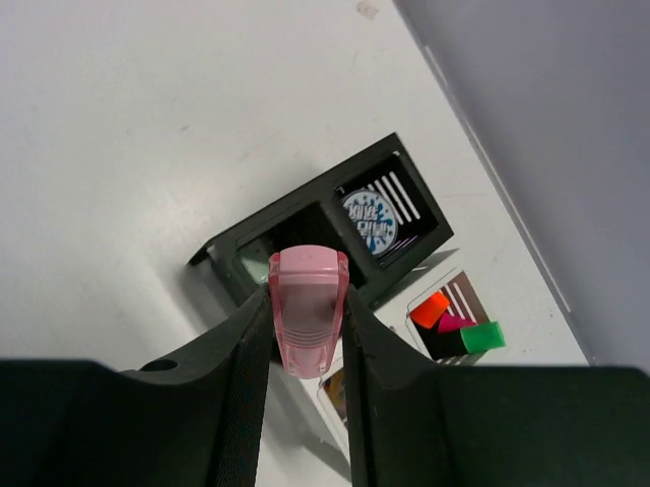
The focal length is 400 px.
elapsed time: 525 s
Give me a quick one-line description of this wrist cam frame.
A black gripper holds a pinkish translucent object above a white surface, with a black divided tray and a white holder of colourful items below.
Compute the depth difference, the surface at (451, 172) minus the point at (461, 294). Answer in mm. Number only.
176
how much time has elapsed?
525 s have elapsed.
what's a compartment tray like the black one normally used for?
It's used to keep small items sorted and in one place.
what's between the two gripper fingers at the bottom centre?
a pinkish translucent object
